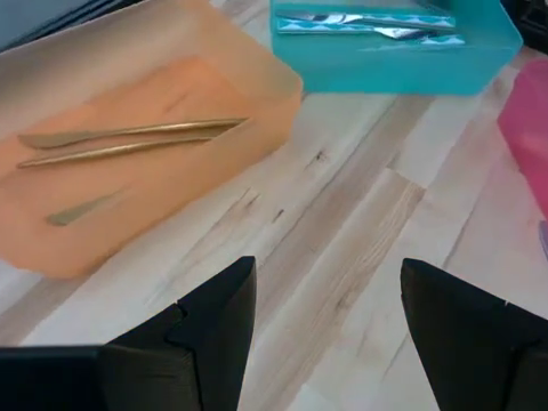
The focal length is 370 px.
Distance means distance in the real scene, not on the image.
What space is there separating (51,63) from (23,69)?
0.077 feet

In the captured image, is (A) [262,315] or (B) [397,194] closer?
(A) [262,315]

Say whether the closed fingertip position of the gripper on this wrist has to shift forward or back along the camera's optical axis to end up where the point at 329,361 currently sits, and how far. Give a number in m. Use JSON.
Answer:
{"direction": "forward", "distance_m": 0.147}

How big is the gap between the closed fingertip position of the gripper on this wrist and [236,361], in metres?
0.038

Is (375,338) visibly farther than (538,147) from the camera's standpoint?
No

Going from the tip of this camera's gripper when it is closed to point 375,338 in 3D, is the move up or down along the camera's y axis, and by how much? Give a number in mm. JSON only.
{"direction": "down", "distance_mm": 77}

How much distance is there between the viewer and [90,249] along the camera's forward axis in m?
0.276

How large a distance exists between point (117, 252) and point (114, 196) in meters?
0.052

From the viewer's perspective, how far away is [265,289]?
28.1 centimetres

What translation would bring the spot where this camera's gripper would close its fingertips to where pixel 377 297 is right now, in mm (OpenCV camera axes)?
(63, 51, 171)

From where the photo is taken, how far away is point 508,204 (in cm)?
32.7

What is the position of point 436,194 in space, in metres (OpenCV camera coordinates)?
(0.149, -0.010, 0.330)

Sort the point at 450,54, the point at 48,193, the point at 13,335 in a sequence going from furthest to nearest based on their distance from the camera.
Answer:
the point at 450,54 → the point at 48,193 → the point at 13,335

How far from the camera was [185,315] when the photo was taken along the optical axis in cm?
7.0

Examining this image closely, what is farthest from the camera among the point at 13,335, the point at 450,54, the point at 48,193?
the point at 450,54

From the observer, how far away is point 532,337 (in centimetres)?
5.8

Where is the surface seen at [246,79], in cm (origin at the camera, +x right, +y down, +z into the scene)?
(-2.8, -12.6, 37.3)

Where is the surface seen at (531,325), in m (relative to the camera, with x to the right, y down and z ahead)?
(0.045, 0.021, 0.062)

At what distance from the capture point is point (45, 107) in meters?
0.363

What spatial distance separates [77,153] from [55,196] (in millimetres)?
45

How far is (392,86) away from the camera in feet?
1.275

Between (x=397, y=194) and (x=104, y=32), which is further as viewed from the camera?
(x=104, y=32)

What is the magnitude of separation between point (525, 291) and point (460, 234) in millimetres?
66

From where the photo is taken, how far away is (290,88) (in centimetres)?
32.9

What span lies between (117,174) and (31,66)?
4.84 inches

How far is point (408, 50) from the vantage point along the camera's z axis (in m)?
0.351

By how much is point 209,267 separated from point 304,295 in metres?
0.076
